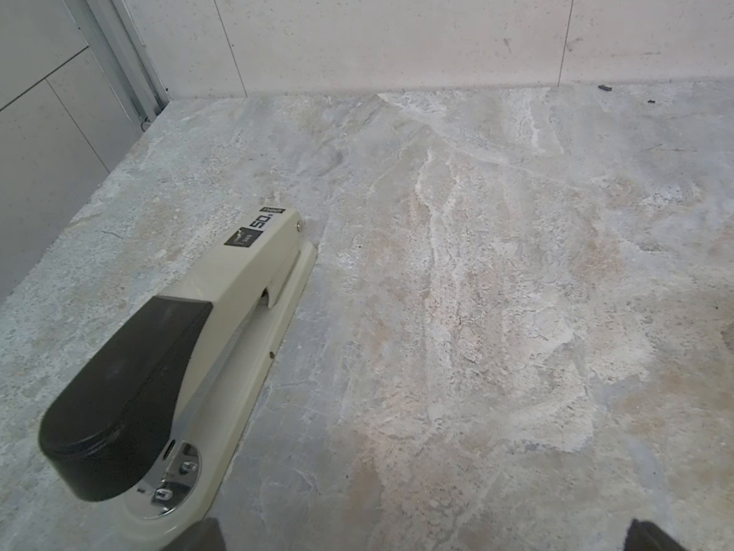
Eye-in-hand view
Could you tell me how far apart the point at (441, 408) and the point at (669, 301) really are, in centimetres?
12.7 centimetres

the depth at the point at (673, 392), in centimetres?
16.3 centimetres

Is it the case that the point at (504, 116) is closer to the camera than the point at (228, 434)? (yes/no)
no

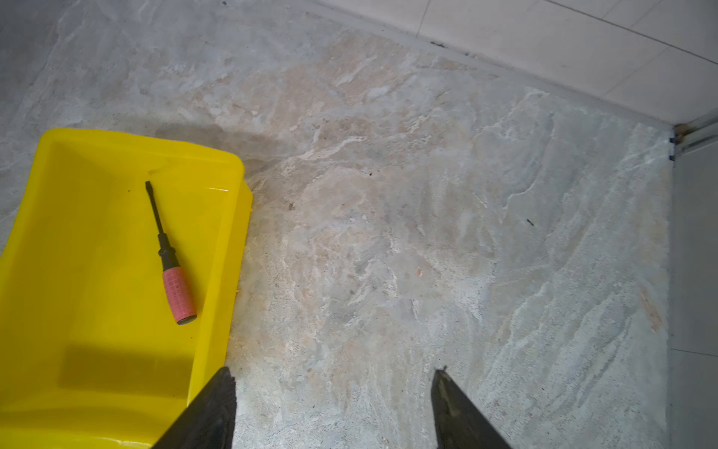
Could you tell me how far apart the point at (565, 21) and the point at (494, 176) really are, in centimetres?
20.7 centimetres

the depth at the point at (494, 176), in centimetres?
34.6 centimetres

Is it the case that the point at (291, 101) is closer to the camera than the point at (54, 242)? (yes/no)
no

